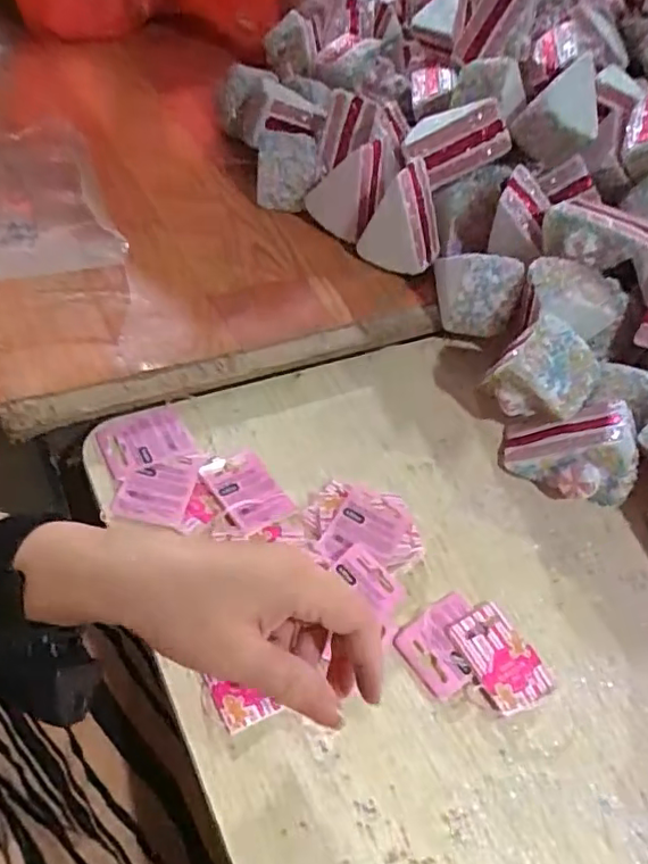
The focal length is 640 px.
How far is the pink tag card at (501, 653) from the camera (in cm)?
39.5
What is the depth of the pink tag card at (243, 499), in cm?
44.2
